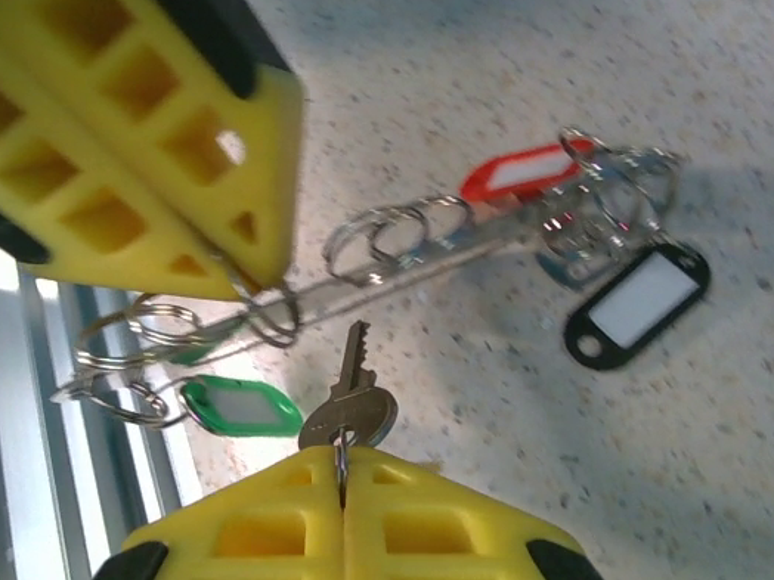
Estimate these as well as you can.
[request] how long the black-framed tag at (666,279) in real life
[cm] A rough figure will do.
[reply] 5 cm
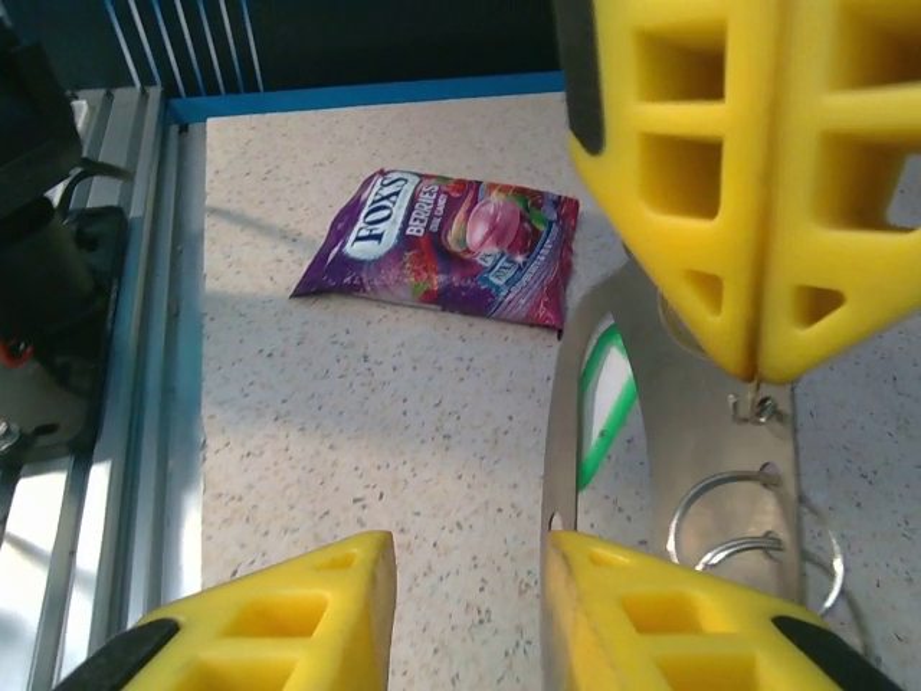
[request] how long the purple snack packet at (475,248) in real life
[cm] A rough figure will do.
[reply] 16 cm
